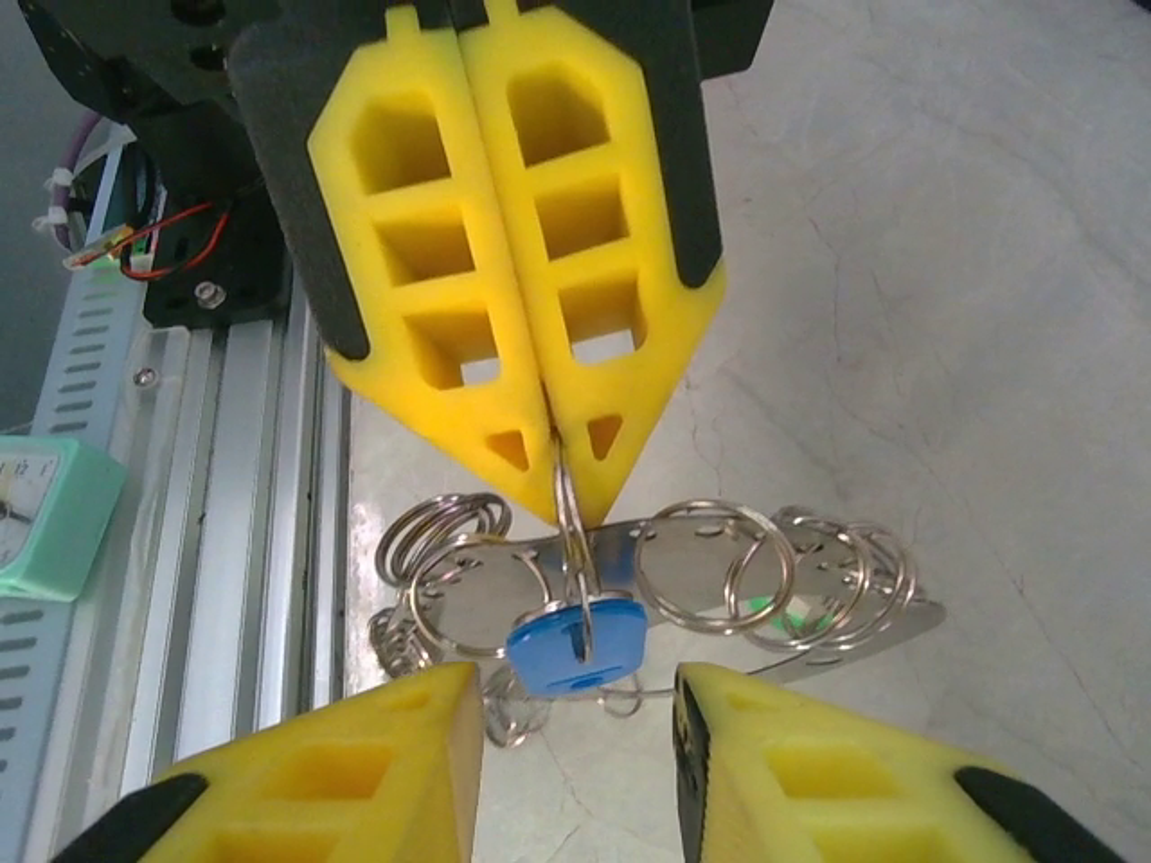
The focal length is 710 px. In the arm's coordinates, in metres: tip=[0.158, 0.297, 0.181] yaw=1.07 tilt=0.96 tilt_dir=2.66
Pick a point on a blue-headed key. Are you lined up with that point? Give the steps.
Blue-headed key: pixel (576, 651)
Going straight down, the gripper lands at: (591, 772)
Gap right in the picture ≈ -0.001 m
Gap up in the picture ≈ 0.010 m
Picture right, in the arm's axes = (cos(yaw), sin(yaw)) = (cos(1.07), sin(1.07)) = (0.480, 0.877)
Picture up, in the arm's axes = (-sin(yaw), cos(yaw)) = (-0.877, 0.480)
Move = gap right * picture right + gap up * picture up = -0.001 * (0.480, 0.877) + 0.010 * (-0.877, 0.480) = (-0.009, 0.004) m
New position = tip + move = (0.158, 0.297) + (-0.009, 0.004) = (0.149, 0.301) m
Length of the move = sqrt((-0.009)^2 + 0.004^2) = 0.010 m
Lined up (within 0.02 m)? 0.010 < 0.02, so yes
